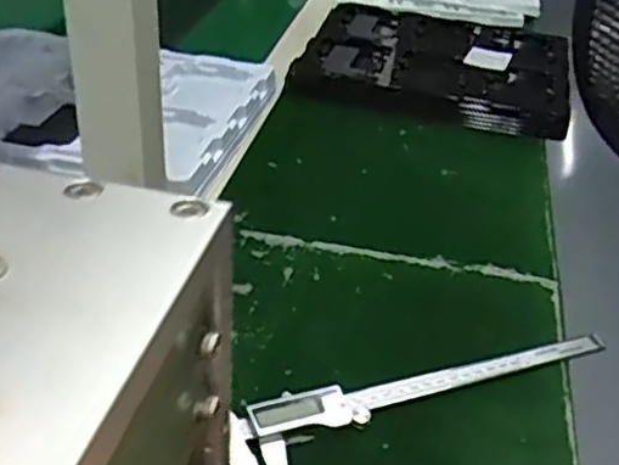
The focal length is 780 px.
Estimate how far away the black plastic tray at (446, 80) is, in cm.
97.1
